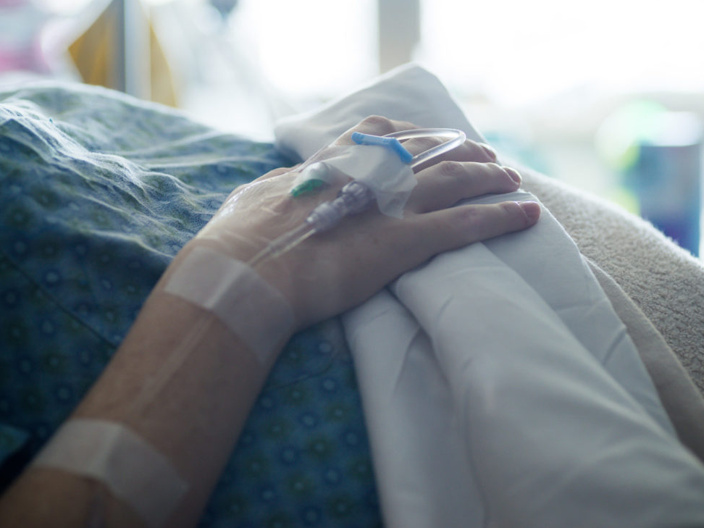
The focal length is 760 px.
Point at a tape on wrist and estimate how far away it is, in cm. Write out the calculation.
Location: (234, 299)
Edges: (183, 259), (285, 335)
Span in the image = √((285 - 183)² + (335 - 259)²) = 127 px
Physical span ≈ 6.0 cm
Depth = focal length × physical span / span in the image = 760 × 6.0 / 127 = 35.9 cm
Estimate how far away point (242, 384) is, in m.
0.347
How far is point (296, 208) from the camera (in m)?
0.401
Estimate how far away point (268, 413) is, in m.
0.362
